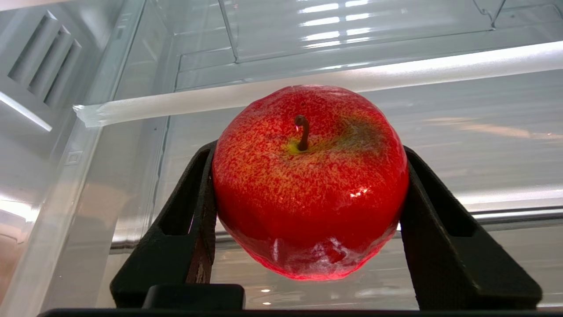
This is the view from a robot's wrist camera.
What's the depth to the spot at (x=315, y=299)?
(1) 0.343 m (2) 0.210 m
Answer: 2
Report the depth value at the spot at (x=253, y=270).
(1) 0.219 m (2) 0.427 m
Answer: 1
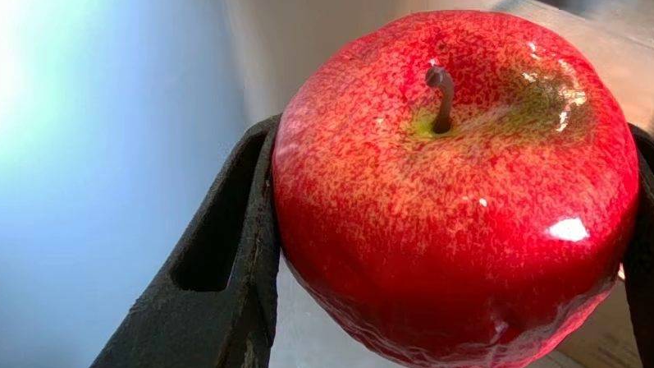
What's the depth to the spot at (x=5, y=89)?
(1) 0.435 m (2) 1.039 m (3) 0.281 m (4) 0.672 m
Answer: 4
Report the depth value at the spot at (x=585, y=338).
(1) 3.635 m (2) 7.321 m (3) 0.896 m (4) 1.804 m
Answer: 3
